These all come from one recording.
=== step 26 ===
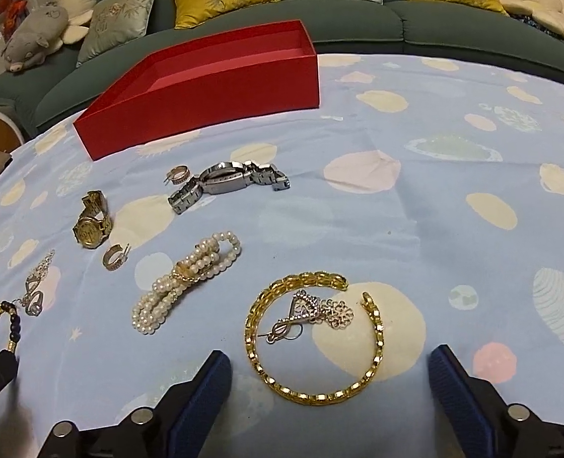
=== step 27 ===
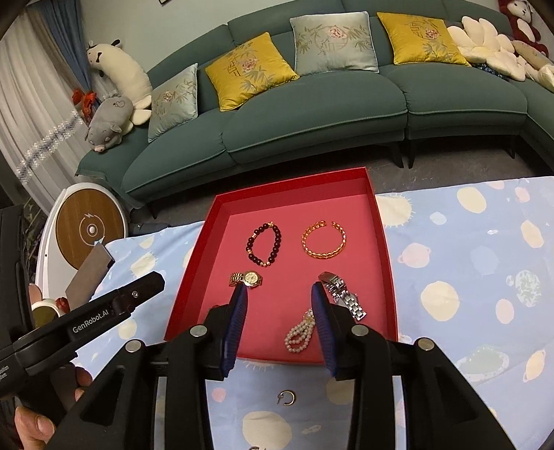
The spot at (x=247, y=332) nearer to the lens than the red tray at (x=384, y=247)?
No.
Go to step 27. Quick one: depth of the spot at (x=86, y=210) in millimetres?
About 859 millimetres from the camera.
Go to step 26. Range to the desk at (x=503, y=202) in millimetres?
Around 154 millimetres.
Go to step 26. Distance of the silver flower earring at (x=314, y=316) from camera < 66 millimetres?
No.
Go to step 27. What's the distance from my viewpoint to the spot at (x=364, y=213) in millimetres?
The depth is 295 millimetres.
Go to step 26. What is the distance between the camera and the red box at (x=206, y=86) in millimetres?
Maybe 241 millimetres.
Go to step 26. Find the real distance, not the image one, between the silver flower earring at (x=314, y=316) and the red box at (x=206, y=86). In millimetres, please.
Somewhere around 212 millimetres.
